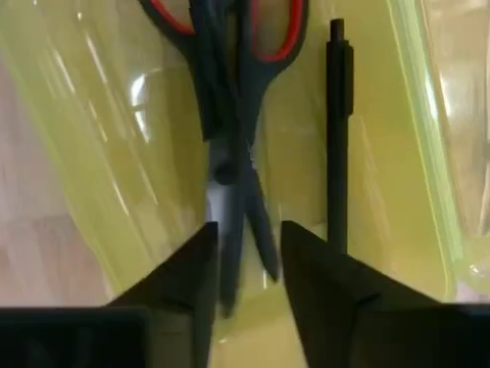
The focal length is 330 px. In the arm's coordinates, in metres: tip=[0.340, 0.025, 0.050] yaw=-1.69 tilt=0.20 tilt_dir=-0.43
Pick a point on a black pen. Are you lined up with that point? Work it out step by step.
Black pen: at (339, 133)
Where the gripper would land: (242, 205)
Offset right in the picture ≈ 0.047 m
Offset up in the picture ≈ 0.034 m
Picture right, in the arm's axes = (cos(yaw), sin(yaw)) = (cos(-1.69), sin(-1.69)) = (-0.119, -0.993)
Picture up, in the arm's axes = (-sin(yaw), cos(yaw)) = (0.993, -0.119)
Move = offset right × picture right + offset up × picture up = 0.047 × (-0.119, -0.993) + 0.034 × (0.993, -0.119) = (0.028, -0.051) m
Goal = tip + move = (0.340, 0.025) + (0.028, -0.051) = (0.368, -0.026) m
Distance to move = √(0.028² + (-0.051)²) = 0.058 m
Lined up (within 0.02 m)? 0.058 ≥ 0.02, so no
